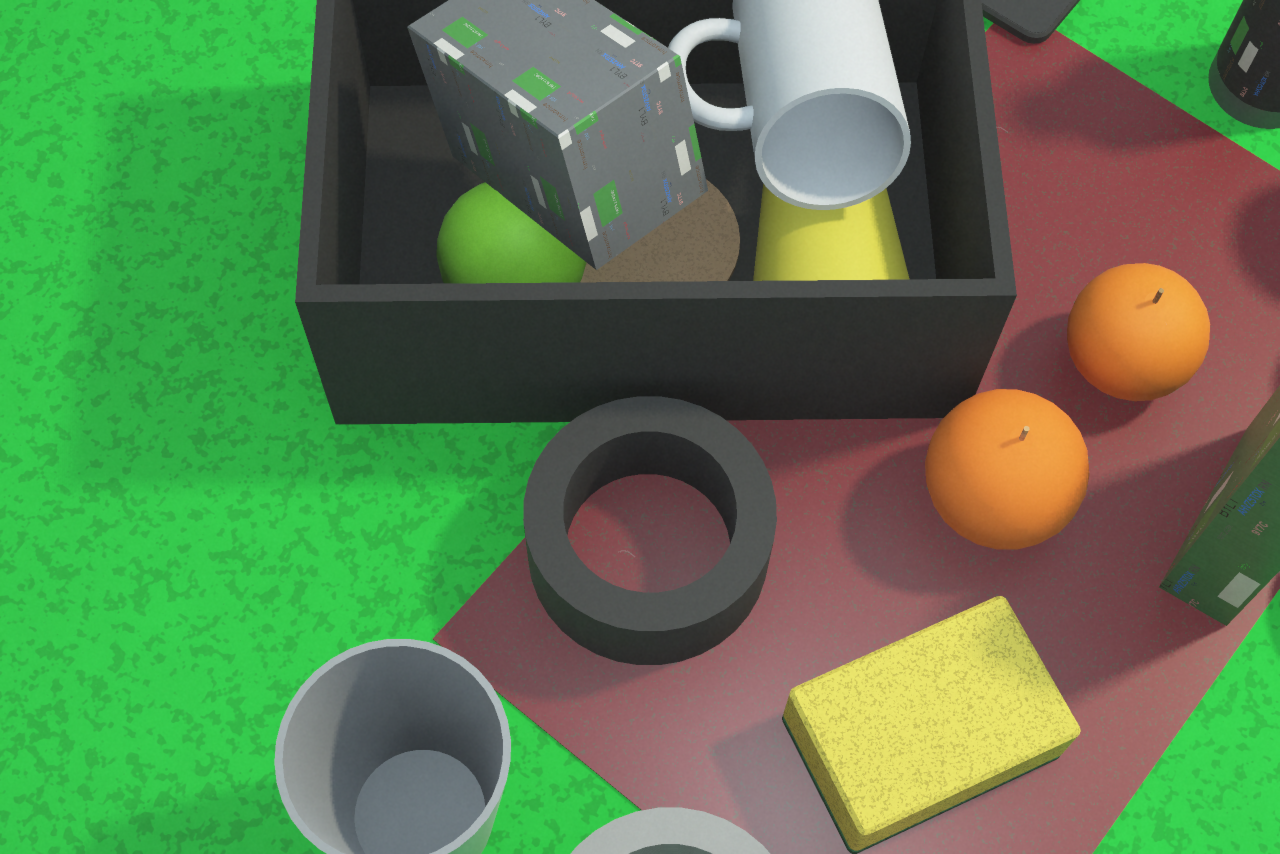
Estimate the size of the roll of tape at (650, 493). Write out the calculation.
True span: about 11.9 cm
Endpoints: (650, 396), (650, 664)
Span in the image = 664 - 396 = 268 px
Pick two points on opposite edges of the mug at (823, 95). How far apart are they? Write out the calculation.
True span: about 8.6 cm
Endpoints: (702, 124), (896, 78)
Span in the image = sqrt((896 - 702)^2 + (124 - 78)^2) = 199 px
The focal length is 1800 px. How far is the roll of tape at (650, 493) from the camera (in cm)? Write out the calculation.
Distance = focal length * true span / span in the image = 1800 * 11.9 / 268 = 79.9 cm
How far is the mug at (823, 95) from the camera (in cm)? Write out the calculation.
Distance = focal length * true span / span in the image = 1800 * 8.6 / 199 = 77.8 cm
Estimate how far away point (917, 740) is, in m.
0.751
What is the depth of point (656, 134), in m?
0.760
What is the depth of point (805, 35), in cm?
78.5
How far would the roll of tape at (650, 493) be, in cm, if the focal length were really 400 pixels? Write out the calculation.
Distance = focal length * true span / span in the image = 400 * 11.9 / 268 = 17.8 cm
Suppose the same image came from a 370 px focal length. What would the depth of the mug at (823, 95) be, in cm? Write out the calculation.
Distance = focal length * true span / span in the image = 370 * 8.6 / 199 = 16.0 cm
